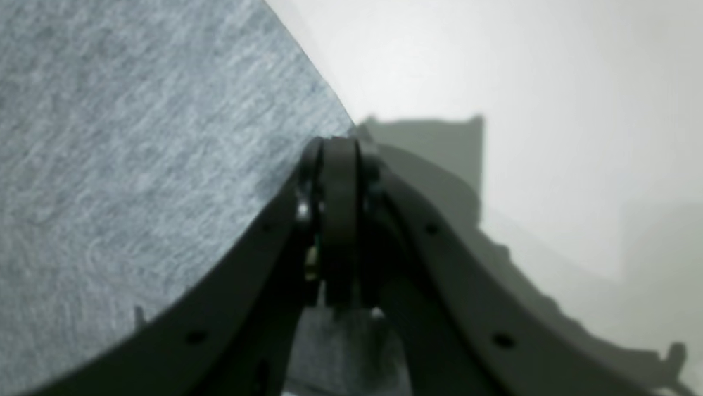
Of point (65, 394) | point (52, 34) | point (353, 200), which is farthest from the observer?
point (52, 34)

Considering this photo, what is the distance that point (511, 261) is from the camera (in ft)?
0.402

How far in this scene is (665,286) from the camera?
0.390 feet

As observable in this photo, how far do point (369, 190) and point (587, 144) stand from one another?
6.9 centimetres

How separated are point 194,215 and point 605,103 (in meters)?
0.130

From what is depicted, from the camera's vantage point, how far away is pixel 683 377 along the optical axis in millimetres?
125

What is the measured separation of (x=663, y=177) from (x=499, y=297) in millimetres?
84

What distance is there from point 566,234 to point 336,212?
77 millimetres

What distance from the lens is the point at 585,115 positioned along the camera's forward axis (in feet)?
0.365

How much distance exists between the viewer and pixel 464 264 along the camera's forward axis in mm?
72

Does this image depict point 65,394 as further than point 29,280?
No

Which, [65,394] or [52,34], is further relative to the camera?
[52,34]

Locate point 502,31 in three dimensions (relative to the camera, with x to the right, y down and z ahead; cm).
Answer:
(4.2, -4.7, 10.9)

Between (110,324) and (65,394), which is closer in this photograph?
(65,394)

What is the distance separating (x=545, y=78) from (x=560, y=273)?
0.060m

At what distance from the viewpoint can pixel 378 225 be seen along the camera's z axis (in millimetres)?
89

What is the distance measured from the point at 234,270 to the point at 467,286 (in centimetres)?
4.2

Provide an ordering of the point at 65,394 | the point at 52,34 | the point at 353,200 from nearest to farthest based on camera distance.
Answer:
the point at 65,394, the point at 353,200, the point at 52,34

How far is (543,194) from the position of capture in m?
0.117

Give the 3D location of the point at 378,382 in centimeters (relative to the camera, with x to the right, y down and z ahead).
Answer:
(0.8, 5.7, 11.8)

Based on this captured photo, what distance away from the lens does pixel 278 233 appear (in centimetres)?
8.0

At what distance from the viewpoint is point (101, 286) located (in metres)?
0.138

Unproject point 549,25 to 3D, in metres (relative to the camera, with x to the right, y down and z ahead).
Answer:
(0.055, -0.048, 0.107)
